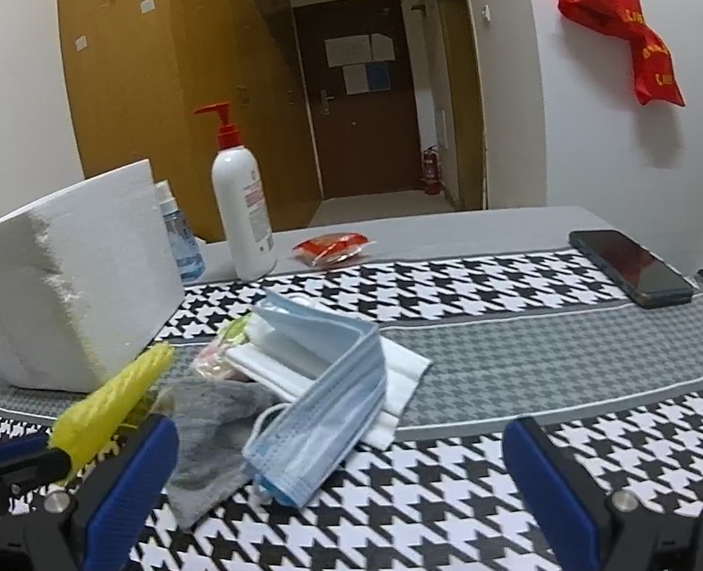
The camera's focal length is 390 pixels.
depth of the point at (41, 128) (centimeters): 110.3
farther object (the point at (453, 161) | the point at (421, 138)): point at (421, 138)
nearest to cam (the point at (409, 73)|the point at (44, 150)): point at (44, 150)
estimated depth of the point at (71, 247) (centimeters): 23.6
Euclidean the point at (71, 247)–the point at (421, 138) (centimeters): 375.3
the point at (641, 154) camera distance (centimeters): 109.4
